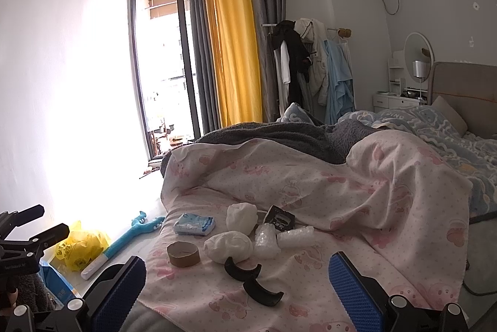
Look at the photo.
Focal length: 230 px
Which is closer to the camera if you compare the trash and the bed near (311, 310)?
the bed
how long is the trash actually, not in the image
about 7.4 centimetres
